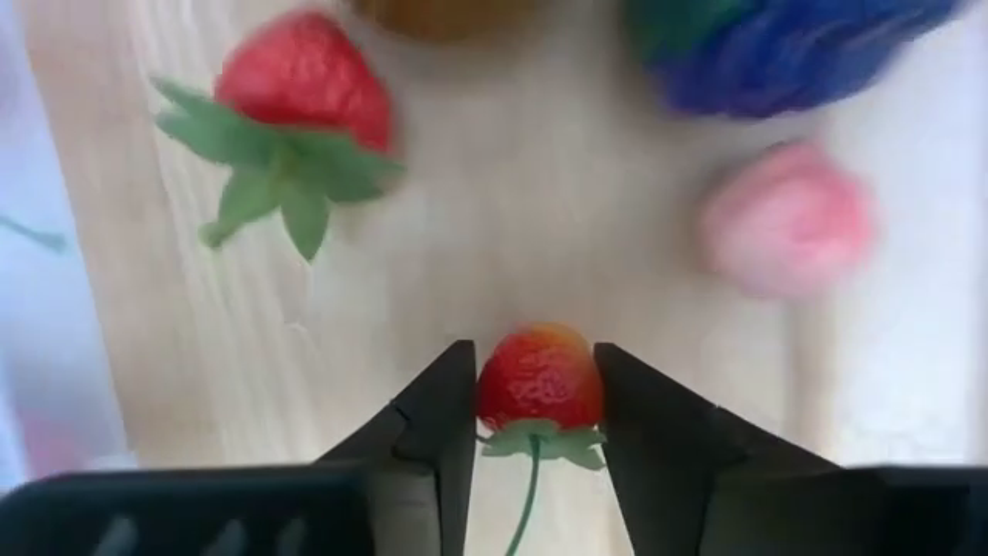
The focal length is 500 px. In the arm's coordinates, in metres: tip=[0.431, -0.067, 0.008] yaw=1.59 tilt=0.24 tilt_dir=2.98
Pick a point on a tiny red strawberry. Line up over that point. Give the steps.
Tiny red strawberry: pixel (537, 376)
Spot straight below the gripper: (544, 369)
Offset right in the image ≈ -0.003 m
Offset up in the image ≈ 0.003 m
Image right, in the arm's axes = (cos(yaw), sin(yaw)) = (cos(1.59), sin(1.59)) = (-0.019, 1.000)
Image up, in the arm's axes = (-sin(yaw), cos(yaw)) = (-1.000, -0.019)
Move = offset right × image right + offset up × image up = -0.003 × (-0.019, 1.000) + 0.003 × (-1.000, -0.019) = (-0.003, -0.003) m
Goal = tip + move = (0.431, -0.067) + (-0.003, -0.003) = (0.428, -0.070) m
Distance to move = √((-0.003)² + (-0.003)²) = 0.004 m
Lined up before the move (within 0.02 m)? 0.004 < 0.02, so yes
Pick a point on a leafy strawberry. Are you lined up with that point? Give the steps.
Leafy strawberry: pixel (301, 85)
Spot straight below the gripper: (544, 369)
Offset right in the image ≈ -0.043 m
Offset up in the image ≈ 0.054 m
Image right, in the arm's axes = (cos(yaw), sin(yaw)) = (cos(1.59), sin(1.59)) = (-0.019, 1.000)
Image up, in the arm's axes = (-sin(yaw), cos(yaw)) = (-1.000, -0.019)
Move = offset right × image right + offset up × image up = -0.043 × (-0.019, 1.000) + 0.054 × (-1.000, -0.019) = (-0.053, -0.044) m
Goal = tip + move = (0.431, -0.067) + (-0.053, -0.044) = (0.378, -0.111) m
Distance to move = √((-0.053)² + (-0.044)²) = 0.069 m
Lined up (within 0.02 m)? 0.069 ≥ 0.02, so no
